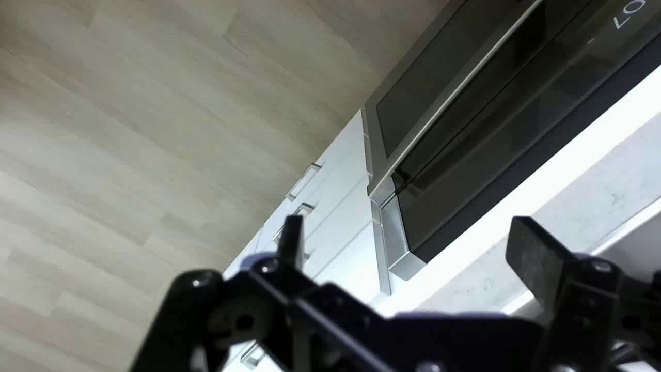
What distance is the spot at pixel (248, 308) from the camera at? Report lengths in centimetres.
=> 11.3
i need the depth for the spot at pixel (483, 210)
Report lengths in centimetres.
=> 39.6
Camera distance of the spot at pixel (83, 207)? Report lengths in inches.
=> 58.0
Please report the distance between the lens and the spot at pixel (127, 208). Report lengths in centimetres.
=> 147.3
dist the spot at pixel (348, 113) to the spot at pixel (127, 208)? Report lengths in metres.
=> 0.935
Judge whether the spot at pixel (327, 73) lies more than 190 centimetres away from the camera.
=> No.
